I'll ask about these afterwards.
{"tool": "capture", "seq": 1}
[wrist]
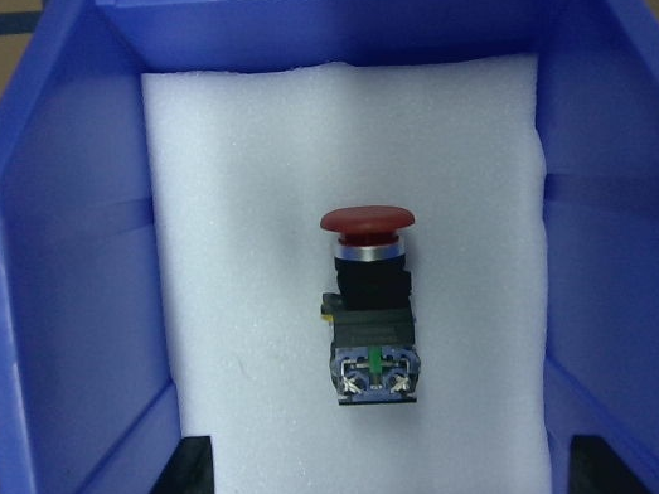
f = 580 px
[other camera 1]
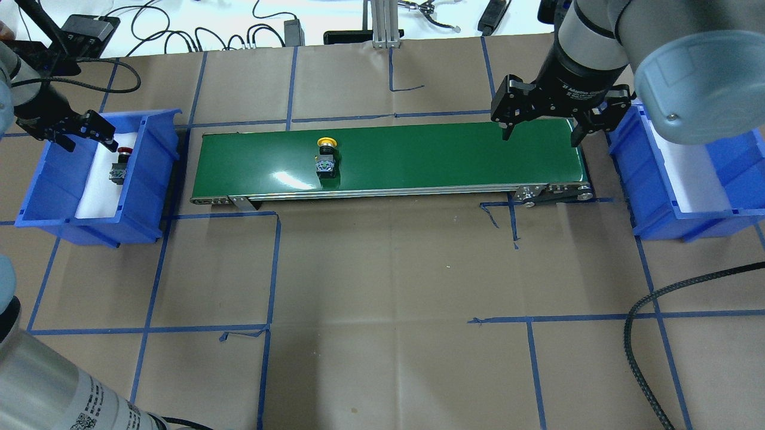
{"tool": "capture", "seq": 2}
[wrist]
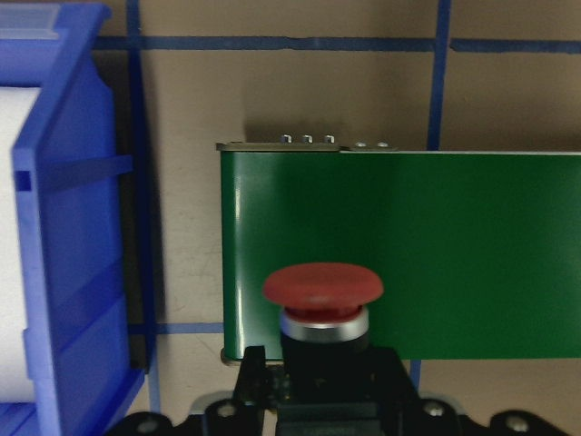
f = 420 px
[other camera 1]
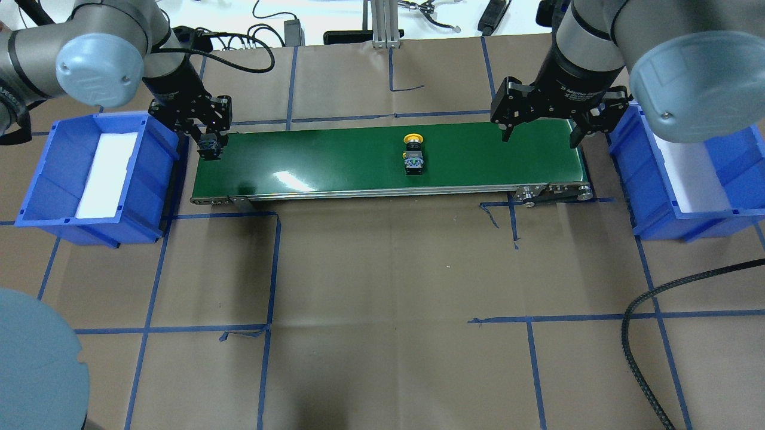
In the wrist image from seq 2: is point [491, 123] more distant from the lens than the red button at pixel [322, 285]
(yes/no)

yes

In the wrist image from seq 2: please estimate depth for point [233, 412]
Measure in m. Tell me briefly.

Depth: 0.110 m.

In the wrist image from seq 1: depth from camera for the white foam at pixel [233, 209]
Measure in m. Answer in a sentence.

Its depth is about 0.258 m.

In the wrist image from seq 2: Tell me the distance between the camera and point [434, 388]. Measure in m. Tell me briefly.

Depth: 0.372 m.

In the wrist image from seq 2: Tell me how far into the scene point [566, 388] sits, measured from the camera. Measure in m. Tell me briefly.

Close to 0.373 m.

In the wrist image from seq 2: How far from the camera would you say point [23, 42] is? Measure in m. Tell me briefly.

Around 0.268 m.

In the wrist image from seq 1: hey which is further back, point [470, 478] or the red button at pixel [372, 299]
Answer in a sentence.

My answer is point [470, 478].

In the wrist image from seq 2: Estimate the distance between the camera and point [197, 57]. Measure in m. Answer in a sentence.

It's roughly 0.305 m from the lens.

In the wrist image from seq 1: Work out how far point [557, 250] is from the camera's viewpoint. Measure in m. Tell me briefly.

About 0.244 m.

